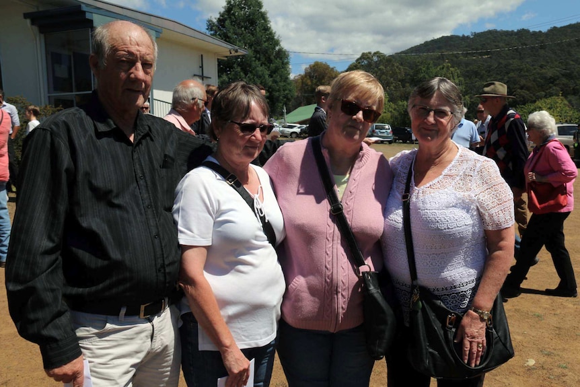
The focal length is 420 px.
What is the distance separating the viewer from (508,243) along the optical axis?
2.12 meters

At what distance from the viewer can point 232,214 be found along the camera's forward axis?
73.7 inches

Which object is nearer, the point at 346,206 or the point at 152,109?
the point at 346,206

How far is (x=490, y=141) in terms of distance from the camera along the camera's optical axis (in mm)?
5516

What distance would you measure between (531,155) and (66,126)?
5480 mm

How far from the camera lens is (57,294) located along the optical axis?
5.12 feet

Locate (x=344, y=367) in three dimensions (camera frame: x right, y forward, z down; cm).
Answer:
(29, 219, 91)

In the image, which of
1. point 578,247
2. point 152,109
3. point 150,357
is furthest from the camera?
point 152,109

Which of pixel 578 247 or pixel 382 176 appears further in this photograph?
pixel 578 247

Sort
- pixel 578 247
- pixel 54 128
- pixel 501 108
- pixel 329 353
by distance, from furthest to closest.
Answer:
pixel 578 247, pixel 501 108, pixel 329 353, pixel 54 128

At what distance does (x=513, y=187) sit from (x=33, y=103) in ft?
45.7

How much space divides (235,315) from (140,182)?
725mm

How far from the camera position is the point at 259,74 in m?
28.9

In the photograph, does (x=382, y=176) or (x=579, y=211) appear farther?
(x=579, y=211)

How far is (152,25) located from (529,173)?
42.5 ft

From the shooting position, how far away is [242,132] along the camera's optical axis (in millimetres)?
1983

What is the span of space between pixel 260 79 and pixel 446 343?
2854 cm

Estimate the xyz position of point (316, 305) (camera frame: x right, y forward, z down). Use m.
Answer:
(0.13, 2.12, 0.56)

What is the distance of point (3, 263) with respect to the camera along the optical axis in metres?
6.00

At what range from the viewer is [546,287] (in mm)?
5492

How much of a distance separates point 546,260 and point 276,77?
26.3 m

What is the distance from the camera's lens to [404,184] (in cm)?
229

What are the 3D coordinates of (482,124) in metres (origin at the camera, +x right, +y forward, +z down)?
(4.62, 10.12, -1.67)
